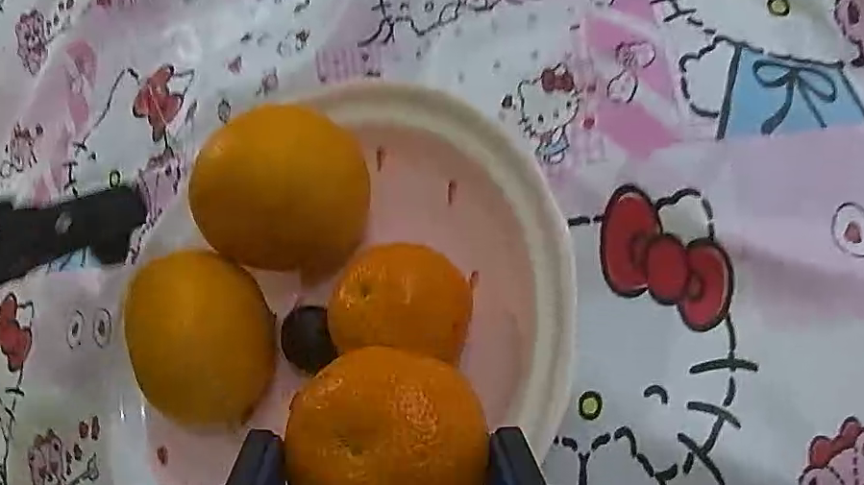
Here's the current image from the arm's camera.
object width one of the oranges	64 mm
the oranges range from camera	188 mm
